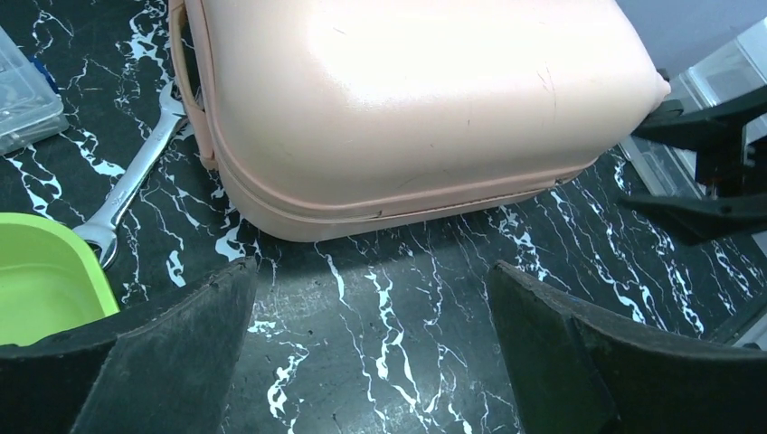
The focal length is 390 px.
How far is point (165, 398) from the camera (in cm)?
8.6
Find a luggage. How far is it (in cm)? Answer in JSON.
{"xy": [401, 112], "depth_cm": 24.4}
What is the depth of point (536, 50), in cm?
29.1
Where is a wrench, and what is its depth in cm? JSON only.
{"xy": [97, 231], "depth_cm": 34.8}
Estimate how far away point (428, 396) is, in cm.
40.1
